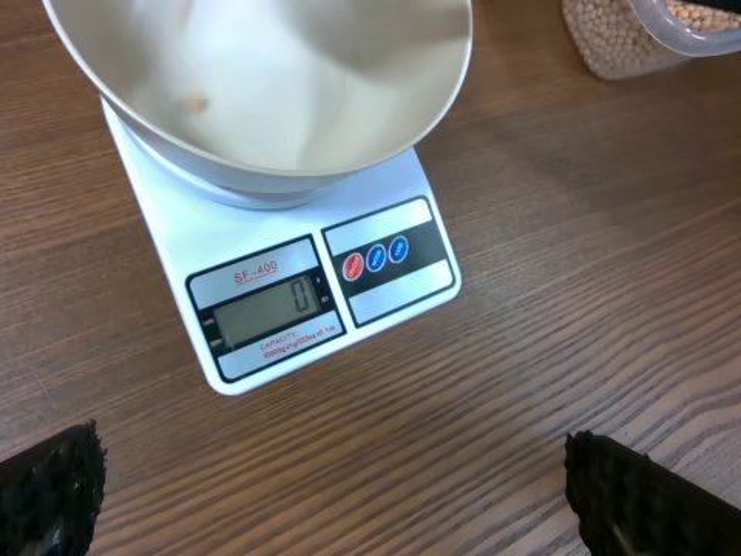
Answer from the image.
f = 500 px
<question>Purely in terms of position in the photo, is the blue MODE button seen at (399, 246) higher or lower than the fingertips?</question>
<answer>The blue MODE button seen at (399, 246) is higher in the photo.</answer>
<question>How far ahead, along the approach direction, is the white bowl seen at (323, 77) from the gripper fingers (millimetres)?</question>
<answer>Something like 206 mm.</answer>
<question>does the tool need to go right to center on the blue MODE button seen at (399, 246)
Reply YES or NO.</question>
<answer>YES</answer>
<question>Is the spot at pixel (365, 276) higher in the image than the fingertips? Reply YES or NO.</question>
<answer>YES.</answer>
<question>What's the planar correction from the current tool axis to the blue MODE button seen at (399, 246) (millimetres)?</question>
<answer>The gripper should go 29 mm right and 34 mm down.</answer>
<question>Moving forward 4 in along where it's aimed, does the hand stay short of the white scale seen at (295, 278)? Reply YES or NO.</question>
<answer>YES</answer>
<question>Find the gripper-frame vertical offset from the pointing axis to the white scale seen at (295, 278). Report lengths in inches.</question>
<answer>For the arm to point straight at the white scale seen at (295, 278), its up/down shift in the gripper frame is 1.6 in down.</answer>
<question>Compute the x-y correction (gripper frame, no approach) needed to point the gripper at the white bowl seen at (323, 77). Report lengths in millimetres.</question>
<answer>In the gripper's own frame, pointing the fingers straight at the white bowl seen at (323, 77) calls for a shift of 12 mm left and 52 mm up.</answer>
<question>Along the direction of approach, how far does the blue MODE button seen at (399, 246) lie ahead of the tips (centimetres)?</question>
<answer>18.6 cm along the approach axis.</answer>
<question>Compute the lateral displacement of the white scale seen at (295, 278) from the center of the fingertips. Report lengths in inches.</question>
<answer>About 1.0 in left.</answer>
